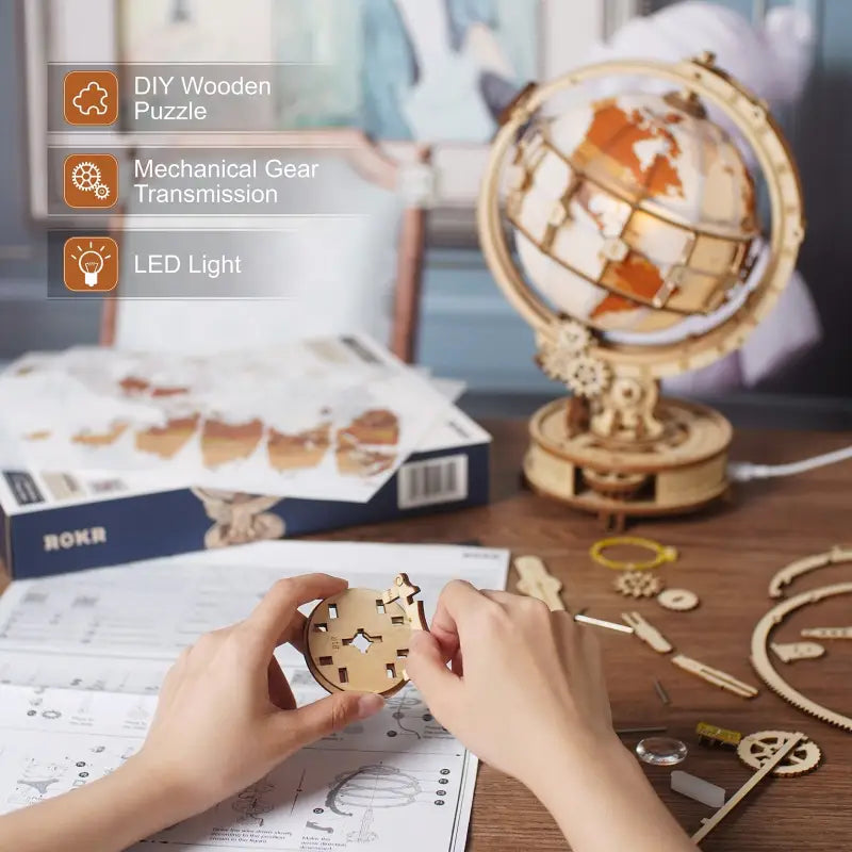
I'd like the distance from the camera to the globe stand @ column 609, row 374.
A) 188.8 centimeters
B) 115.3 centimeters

B

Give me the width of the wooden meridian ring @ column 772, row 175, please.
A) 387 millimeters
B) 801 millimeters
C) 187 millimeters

C

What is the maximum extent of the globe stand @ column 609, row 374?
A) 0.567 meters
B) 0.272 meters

B

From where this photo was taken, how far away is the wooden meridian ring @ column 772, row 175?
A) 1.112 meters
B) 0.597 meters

A

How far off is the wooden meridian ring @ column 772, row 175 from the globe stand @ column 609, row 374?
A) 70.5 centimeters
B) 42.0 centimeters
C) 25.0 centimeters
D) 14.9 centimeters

D

